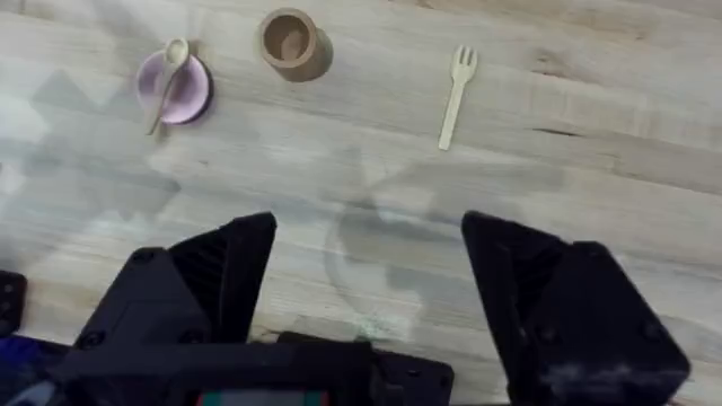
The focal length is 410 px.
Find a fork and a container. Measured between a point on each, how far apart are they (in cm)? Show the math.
Fork: pixel (457, 79), depth: about 44.2 cm
Container: pixel (290, 44), depth: about 44.0 cm
Gap across the image: about 18.2 cm
Depth gap = 44.2 - 44.0 = 0.2 cm
Total distance = sqrt(gap across the image^2 + depth gap^2) = sqrt(18.2^2 + 0.2^2) = 18.2 cm
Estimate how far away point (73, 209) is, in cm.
46.5
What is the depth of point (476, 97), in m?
0.45
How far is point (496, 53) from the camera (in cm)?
44.4
